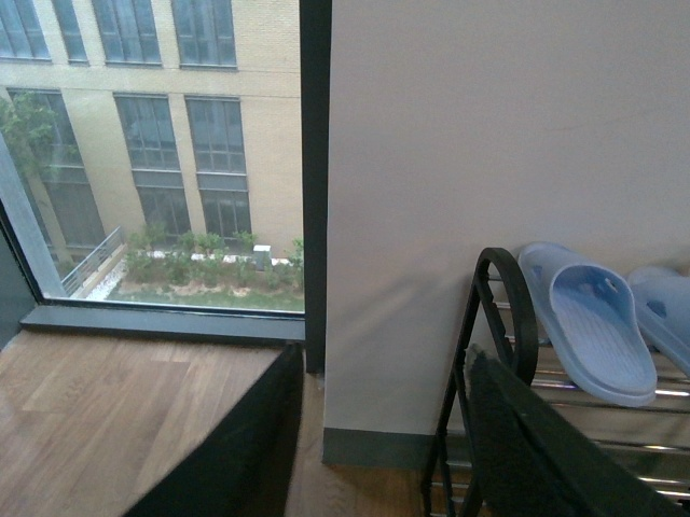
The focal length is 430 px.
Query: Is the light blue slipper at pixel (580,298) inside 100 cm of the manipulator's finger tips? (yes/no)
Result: yes
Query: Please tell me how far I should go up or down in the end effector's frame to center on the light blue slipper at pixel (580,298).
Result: down 19.2 cm
